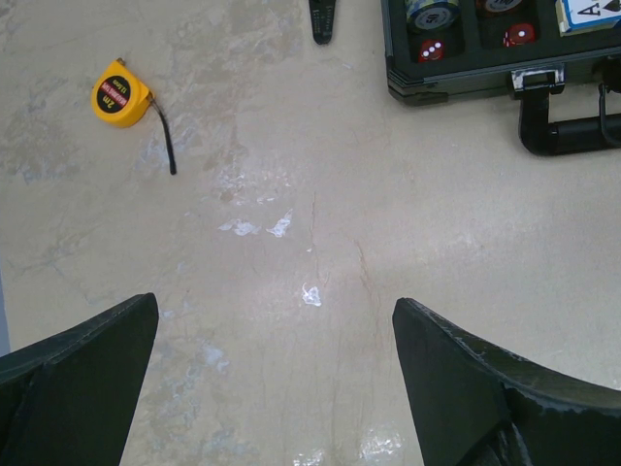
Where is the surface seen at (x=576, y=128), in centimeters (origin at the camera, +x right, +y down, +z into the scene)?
(20.3, -7.9, 32.4)

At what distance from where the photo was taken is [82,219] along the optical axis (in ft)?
1.421

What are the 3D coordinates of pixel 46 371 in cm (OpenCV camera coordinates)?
(-5.2, 2.7, 7.9)

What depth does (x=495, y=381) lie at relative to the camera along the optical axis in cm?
7.7

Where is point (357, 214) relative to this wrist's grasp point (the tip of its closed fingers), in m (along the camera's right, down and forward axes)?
(0.054, -0.042, 0.227)

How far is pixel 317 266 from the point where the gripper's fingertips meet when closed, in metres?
0.231

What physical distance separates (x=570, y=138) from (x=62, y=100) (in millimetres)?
498

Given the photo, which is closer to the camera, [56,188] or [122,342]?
[122,342]

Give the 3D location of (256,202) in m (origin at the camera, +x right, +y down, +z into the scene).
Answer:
(-0.051, -0.029, 0.396)

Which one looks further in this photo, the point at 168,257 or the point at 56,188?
the point at 56,188

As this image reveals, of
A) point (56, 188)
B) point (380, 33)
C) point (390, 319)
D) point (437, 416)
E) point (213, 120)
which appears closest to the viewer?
point (437, 416)

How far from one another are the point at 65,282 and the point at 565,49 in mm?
493

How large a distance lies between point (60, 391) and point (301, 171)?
0.322 meters

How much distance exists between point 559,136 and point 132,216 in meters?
0.389

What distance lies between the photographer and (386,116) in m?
0.378

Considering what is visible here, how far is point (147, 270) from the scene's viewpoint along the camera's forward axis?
1.351 feet

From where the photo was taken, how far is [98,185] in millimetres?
433

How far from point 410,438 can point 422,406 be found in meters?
0.268

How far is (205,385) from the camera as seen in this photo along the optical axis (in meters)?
0.388

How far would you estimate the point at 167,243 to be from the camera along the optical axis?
41.0cm

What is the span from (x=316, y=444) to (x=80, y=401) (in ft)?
1.028

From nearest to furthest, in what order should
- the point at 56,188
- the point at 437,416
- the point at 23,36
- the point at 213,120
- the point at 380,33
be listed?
the point at 437,416
the point at 380,33
the point at 213,120
the point at 56,188
the point at 23,36

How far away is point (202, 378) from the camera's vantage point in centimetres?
38.9

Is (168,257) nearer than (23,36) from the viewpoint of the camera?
Yes

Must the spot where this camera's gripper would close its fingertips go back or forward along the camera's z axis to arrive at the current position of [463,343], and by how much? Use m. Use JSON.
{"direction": "back", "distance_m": 0.049}

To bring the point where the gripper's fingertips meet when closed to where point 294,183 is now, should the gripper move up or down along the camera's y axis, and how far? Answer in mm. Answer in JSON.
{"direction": "up", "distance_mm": 71}

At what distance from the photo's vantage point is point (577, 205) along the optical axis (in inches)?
13.39
